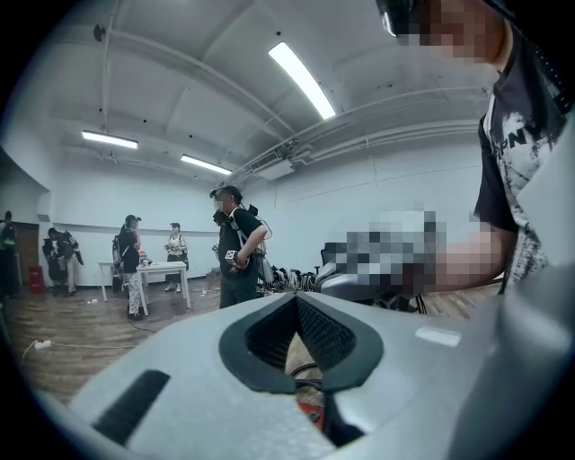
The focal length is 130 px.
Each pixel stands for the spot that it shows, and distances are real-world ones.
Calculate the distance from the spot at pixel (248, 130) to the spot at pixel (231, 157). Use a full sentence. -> The distance of the spot at pixel (248, 130) from the spot at pixel (231, 157) is about 1.06 m.
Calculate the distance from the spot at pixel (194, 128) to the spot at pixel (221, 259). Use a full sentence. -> The distance of the spot at pixel (194, 128) from the spot at pixel (221, 259) is about 2.99 m.
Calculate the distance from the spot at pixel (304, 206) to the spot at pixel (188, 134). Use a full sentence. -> The distance of the spot at pixel (304, 206) from the spot at pixel (188, 134) is about 3.27 m.
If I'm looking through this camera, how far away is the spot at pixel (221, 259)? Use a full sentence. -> Seen from the camera, the spot at pixel (221, 259) lies at a depth of 1.13 m.
